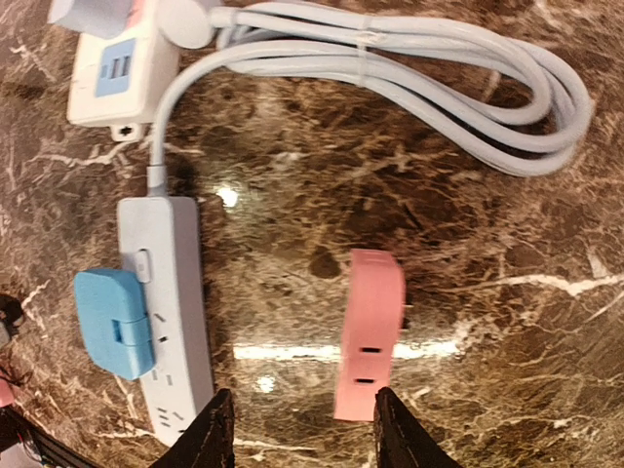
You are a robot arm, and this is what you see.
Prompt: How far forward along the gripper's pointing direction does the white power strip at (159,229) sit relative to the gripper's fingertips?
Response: Roughly 86 millimeters

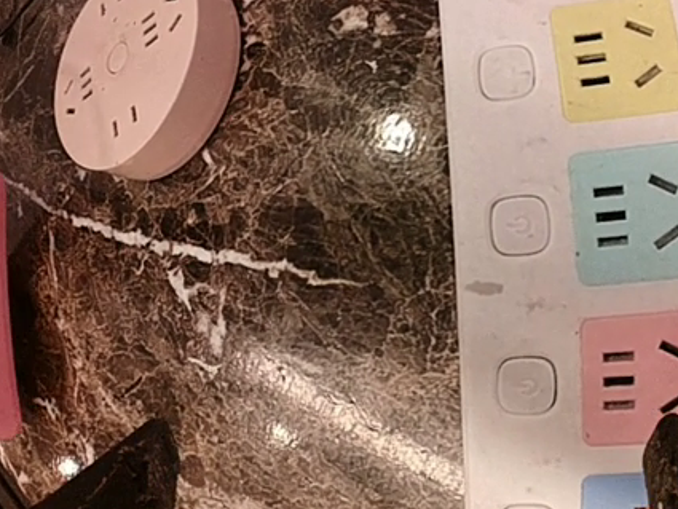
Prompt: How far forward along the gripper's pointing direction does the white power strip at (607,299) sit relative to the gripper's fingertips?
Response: Roughly 40 millimeters

